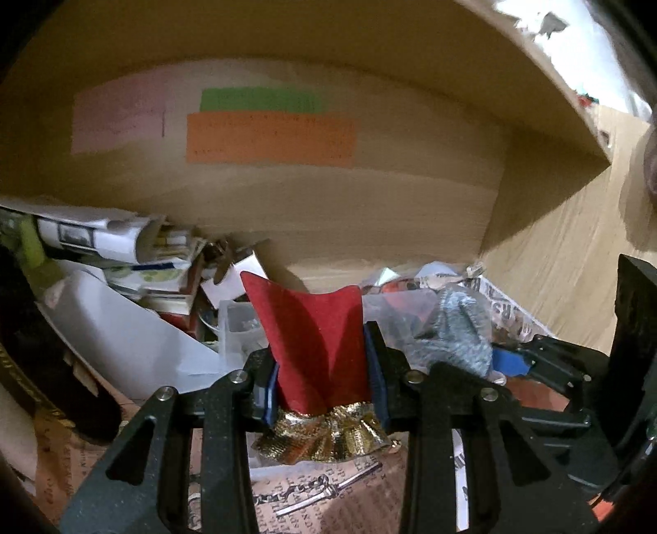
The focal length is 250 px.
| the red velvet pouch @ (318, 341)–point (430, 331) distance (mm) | 80 |
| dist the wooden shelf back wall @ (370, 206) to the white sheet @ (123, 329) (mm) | 339 |
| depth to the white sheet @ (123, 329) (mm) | 166 |
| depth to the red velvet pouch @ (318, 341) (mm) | 115 |
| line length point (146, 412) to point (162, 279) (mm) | 169 |
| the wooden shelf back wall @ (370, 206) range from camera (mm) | 352 |
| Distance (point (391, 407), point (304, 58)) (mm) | 307 |
